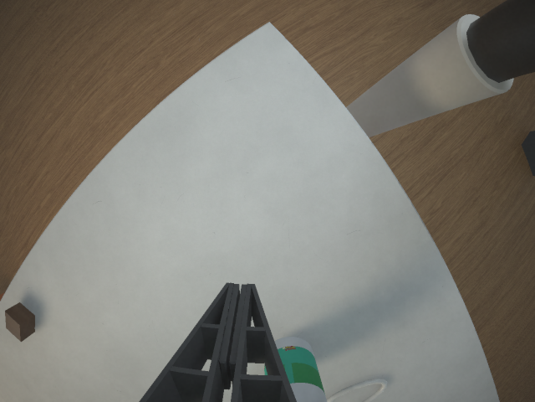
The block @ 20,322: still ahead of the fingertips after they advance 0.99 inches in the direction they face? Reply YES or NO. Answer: YES
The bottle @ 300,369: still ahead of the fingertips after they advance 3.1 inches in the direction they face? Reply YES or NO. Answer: NO
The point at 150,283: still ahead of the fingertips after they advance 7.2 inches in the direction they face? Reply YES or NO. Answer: NO
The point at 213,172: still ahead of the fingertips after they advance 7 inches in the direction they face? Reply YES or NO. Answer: NO
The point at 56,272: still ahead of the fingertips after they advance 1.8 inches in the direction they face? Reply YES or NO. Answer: YES
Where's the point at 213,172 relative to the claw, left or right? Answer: left
